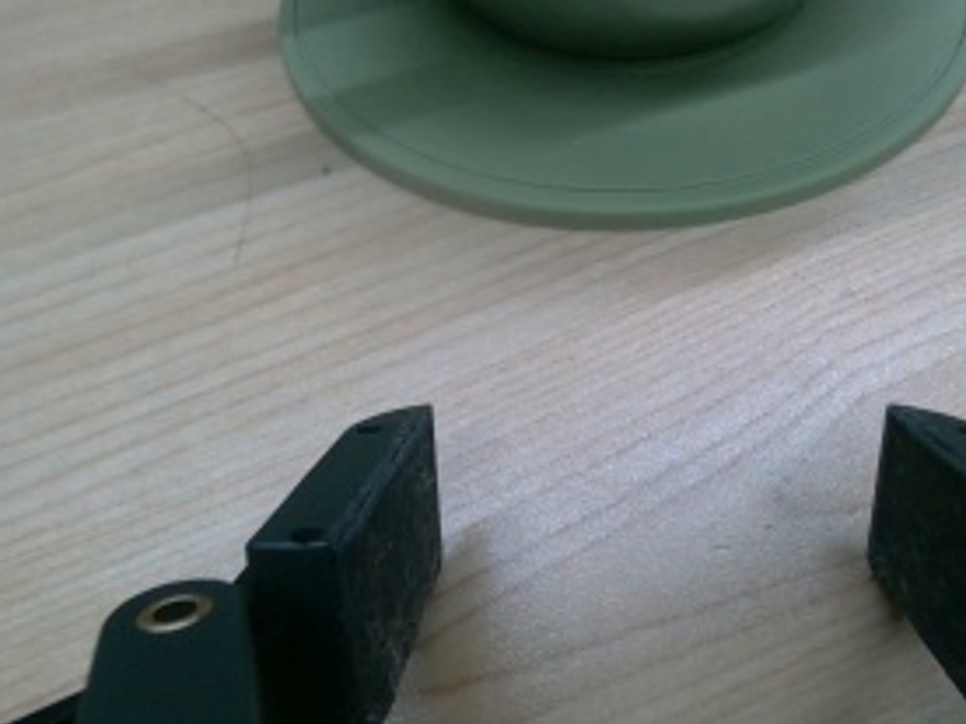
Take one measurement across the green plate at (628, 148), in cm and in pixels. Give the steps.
Real size ≈ 12.9 cm
Edge pixels: (309, 115), (943, 115)
Apparent size = 943 - 309 = 634 px
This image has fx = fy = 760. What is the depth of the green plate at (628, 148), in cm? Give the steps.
Depth = focal length * real size / apparent size = 760 * 12.9 / 634 = 15.5 cm
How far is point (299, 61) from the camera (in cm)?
16.6
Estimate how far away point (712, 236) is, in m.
0.140
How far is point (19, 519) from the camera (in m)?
0.117
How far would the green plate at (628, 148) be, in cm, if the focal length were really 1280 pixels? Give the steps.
Depth = focal length * real size / apparent size = 1280 * 12.9 / 634 = 26.0 cm
